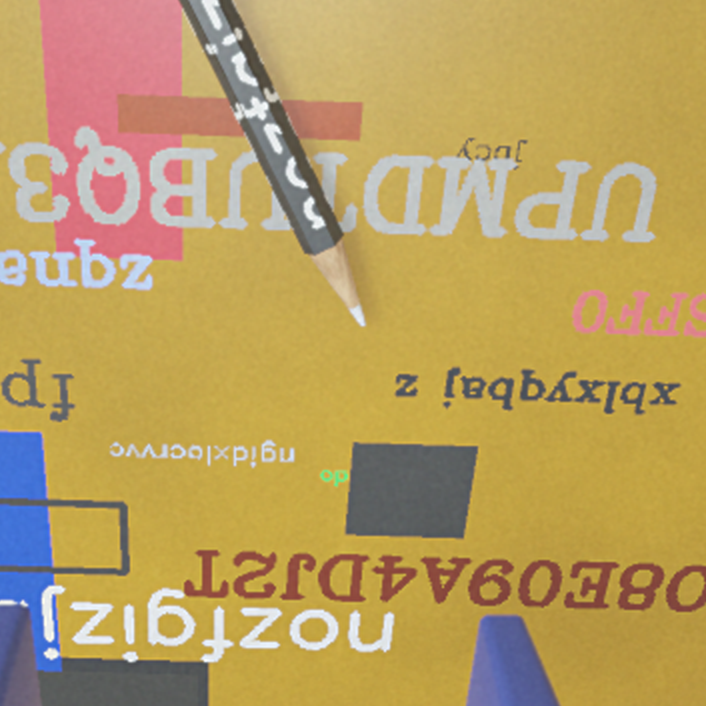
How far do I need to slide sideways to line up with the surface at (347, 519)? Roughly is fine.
right 0.02 m
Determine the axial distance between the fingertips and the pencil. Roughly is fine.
around 0.09 m
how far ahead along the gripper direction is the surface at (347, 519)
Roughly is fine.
around 0.10 m
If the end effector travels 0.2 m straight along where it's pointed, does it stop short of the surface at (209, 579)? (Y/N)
N
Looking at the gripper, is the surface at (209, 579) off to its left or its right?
left
